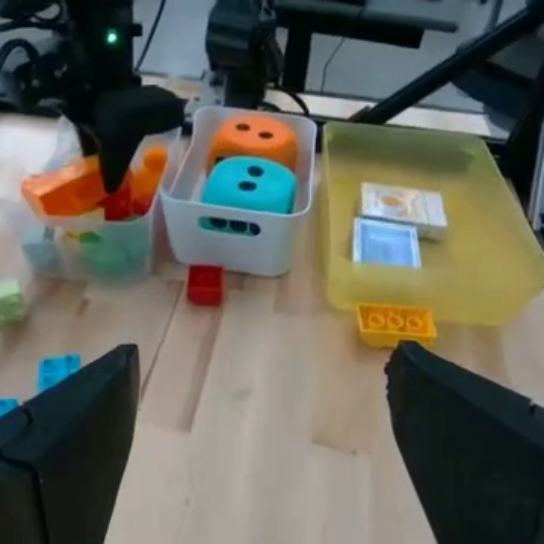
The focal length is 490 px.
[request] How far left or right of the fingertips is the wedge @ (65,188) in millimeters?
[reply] The off-center distance of the wedge @ (65,188) from the gripper centerline is 145 mm left.
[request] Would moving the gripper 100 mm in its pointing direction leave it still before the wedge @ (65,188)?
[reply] yes
